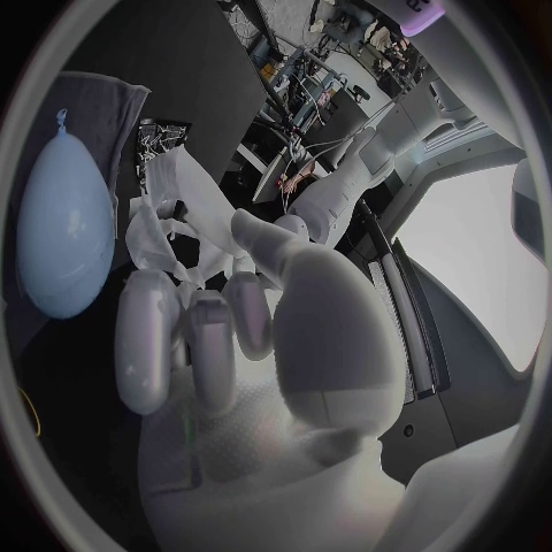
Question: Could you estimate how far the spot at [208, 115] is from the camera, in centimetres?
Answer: Maybe 33.0cm.

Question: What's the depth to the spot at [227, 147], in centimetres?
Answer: It's about 51.9cm away.

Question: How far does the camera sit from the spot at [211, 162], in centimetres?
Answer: It's 49.3cm away.

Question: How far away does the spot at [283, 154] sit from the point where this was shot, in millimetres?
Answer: It's 1383mm away.

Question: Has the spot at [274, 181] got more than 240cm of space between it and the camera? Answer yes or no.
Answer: no

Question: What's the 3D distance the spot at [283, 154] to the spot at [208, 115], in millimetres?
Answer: Around 1257mm.

